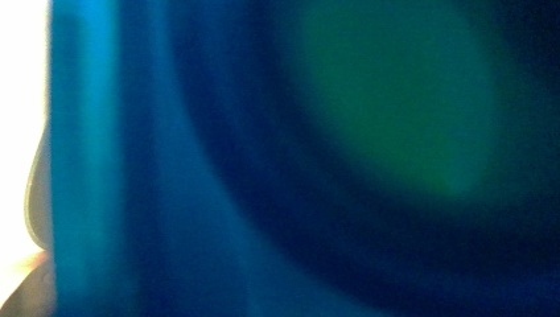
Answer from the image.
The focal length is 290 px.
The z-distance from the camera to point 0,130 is 20.8 cm.
